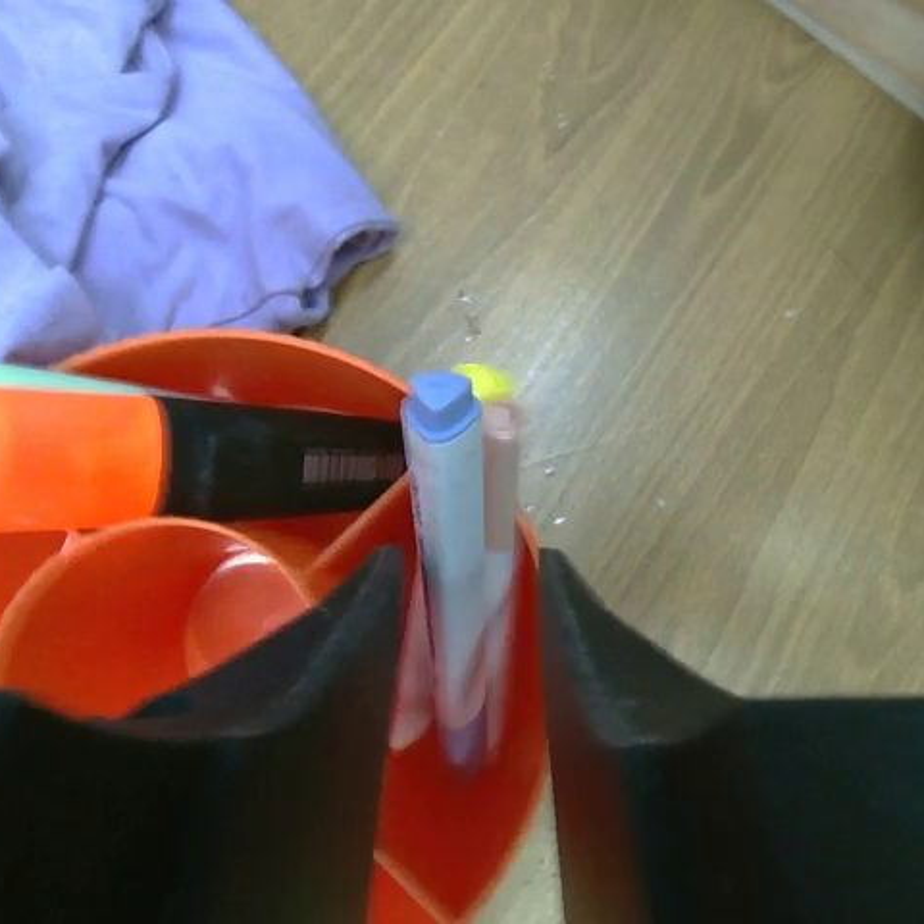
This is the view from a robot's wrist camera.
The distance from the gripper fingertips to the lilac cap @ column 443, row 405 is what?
0.040 meters

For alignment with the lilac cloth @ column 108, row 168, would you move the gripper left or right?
left

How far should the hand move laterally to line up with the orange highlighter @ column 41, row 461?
left by 0.073 meters

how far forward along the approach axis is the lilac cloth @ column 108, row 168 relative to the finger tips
0.149 meters

